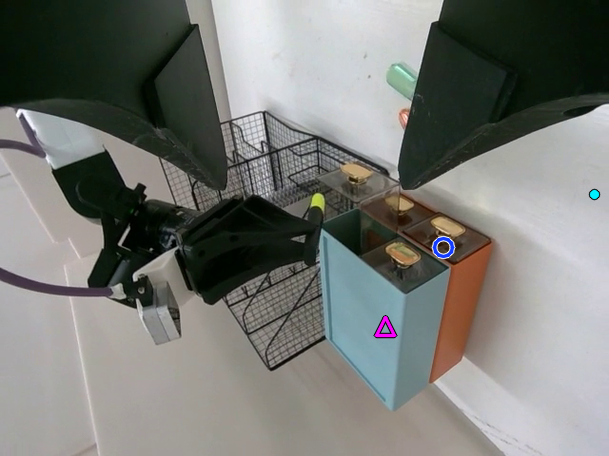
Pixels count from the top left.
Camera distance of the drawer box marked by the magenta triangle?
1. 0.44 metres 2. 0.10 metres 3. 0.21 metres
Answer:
1.
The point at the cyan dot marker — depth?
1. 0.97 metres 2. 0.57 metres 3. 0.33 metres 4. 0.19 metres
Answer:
3.
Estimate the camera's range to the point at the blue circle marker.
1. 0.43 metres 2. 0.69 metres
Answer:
1.
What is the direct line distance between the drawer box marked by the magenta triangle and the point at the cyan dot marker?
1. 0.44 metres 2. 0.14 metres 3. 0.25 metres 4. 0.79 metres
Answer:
3.
